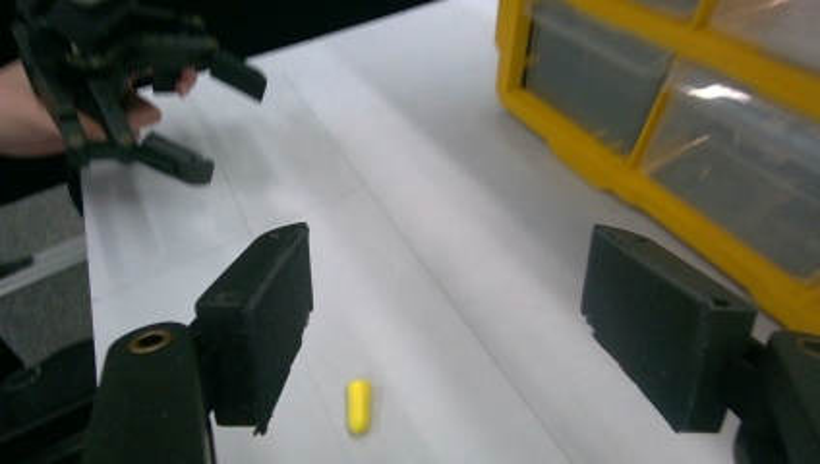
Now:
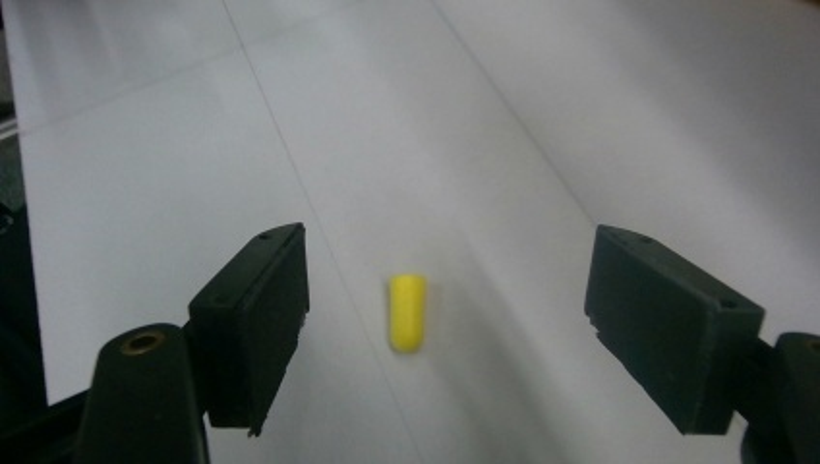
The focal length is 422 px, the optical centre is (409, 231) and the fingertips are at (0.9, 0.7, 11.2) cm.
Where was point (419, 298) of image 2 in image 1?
[366, 396]
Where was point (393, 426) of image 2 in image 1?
out of view
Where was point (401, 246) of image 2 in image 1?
[355, 362]
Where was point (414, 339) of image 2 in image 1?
[364, 424]
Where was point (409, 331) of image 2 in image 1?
[360, 419]
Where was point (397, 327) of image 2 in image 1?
[352, 416]
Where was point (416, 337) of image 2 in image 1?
[366, 422]
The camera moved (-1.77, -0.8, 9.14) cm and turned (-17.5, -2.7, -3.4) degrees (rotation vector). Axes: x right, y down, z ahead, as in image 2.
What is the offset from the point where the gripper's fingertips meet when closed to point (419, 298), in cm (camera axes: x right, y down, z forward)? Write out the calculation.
In image 1: (366, 396)
Lens distortion: small
Without the rotation = (366, 396) rotated by (17.5, 2.7, 3.4) degrees = (383, 257)
Parallax in y = 257 - 298 = -41 px
Pixels from centre = 257 - 231 = 26 px
Depth = (focal length * move down - pixels from centre * move ahead) / parallax = (422 * (-0.8) - 26 * 9.14) / (-41) = (-337.6 - 237.64) / (-41) = -575.24 / (-41) = 14.0 cm
Right of the camera = (x - centre x) * depth / focal length = (419 - 409) * 14.0 / 422 = 0.3 cm
Down from the camera = (y - centre y) * depth / focal length = (298 - 231) * 14.0 / 422 = 2.2 cm
Offset = (right, down, depth) - fingertips = (0.3, 2.2, 14.0) - (0.9, 0.7, 11.2) = (-0.6, 1.5, 2.8) cm
Between the fingers? no
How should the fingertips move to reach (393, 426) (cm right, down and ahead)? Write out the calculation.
In image 1: out of view, so can't triangulate
Depth ~ 13.5 cm
Right of the camera = (x - centre x) * depth / focal length = (393 - 409) * 13.5 / 422 = -0.5 cm
Down from the camera = (y - centre y) * depth / focal length = (426 - 231) * 13.5 / 422 = 6.2 cm
Offset = (right, down, depth) - fingertips = (-0.5, 6.2, 13.5) - (0.9, 0.7, 11.2) = (-1.4, 5.5, 2.3) cm
Between the fingers? no
